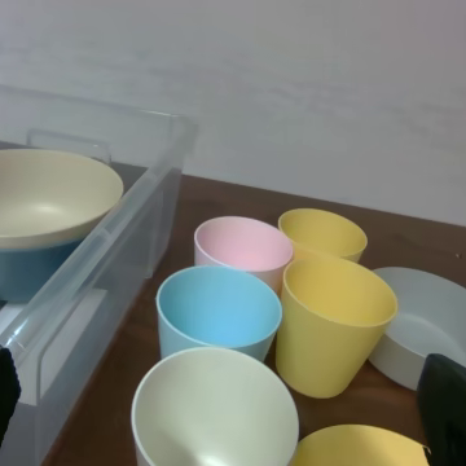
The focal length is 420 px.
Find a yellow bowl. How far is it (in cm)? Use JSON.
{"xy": [346, 445], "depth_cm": 23.0}
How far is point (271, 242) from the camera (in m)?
0.343
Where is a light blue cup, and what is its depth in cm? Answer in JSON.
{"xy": [219, 306], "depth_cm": 29.6}
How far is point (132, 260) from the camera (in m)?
0.320
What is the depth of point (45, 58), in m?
0.580
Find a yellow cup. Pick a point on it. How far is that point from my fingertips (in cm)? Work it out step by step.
Where the fingertips would meet: at (210, 385), depth ≈ 9.5 cm
Yellow cup: at (337, 297), depth ≈ 32.2 cm
Ahead = object depth - fingertip depth = 32.2 - 9.5 = 22.7 cm
Right of the fingertips ≈ 9.7 cm
Down from the fingertips ≈ 1.6 cm
Total distance = sqrt(ahead^2 + right^2 + down^2) = sqrt(22.7^2 + 9.7^2 + 1.6^2) = 24.7 cm
